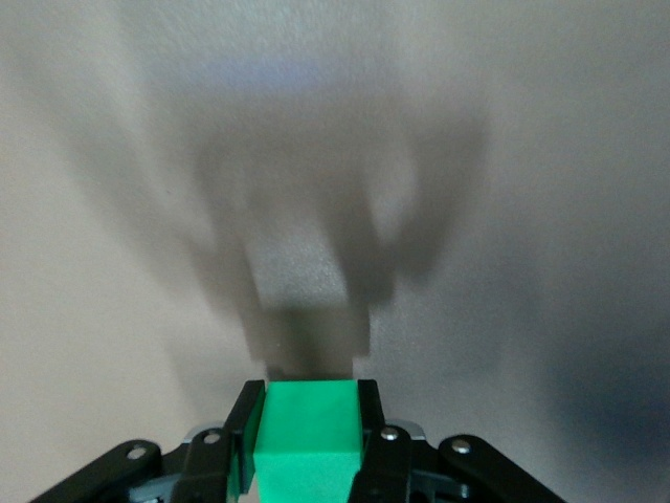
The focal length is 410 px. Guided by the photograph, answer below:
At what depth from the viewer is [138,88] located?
0.13 metres

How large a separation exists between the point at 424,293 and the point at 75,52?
0.14 metres

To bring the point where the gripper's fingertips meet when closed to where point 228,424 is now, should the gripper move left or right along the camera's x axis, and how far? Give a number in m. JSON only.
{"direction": "left", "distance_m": 0.023}

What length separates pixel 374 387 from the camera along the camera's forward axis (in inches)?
5.87

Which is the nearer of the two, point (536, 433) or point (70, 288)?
point (70, 288)

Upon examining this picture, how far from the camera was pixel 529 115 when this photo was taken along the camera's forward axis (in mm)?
134

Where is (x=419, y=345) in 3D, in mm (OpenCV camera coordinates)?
(34, 39, 171)

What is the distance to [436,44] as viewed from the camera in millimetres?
124

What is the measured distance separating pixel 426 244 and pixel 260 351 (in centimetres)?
8.1

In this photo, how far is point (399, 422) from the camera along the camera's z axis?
14.2 centimetres

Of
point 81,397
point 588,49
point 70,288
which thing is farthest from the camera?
point 81,397

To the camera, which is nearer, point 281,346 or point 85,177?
point 85,177

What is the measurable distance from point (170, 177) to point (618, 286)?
17.7 centimetres

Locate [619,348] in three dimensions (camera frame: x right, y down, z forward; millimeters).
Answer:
(123, 42, 175)

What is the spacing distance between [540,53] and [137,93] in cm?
12.7

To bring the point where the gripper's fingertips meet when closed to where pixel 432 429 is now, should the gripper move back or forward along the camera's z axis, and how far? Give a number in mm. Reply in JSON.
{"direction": "forward", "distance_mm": 27}

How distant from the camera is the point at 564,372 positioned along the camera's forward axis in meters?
0.18

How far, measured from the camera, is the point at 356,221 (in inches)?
5.78

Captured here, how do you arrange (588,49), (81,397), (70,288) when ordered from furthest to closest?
(81,397) > (70,288) > (588,49)

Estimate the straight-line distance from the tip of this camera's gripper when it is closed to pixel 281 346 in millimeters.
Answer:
25

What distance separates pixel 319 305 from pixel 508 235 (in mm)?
77

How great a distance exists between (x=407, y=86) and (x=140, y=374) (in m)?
0.15

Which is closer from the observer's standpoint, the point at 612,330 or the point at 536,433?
the point at 612,330

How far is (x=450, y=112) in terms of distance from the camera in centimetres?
13.3

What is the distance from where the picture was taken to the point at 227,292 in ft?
0.52

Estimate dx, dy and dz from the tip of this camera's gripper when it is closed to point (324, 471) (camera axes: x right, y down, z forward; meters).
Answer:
(0.006, 0.010, -0.035)

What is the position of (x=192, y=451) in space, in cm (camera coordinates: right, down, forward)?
(-4.0, 5.4, 10.9)
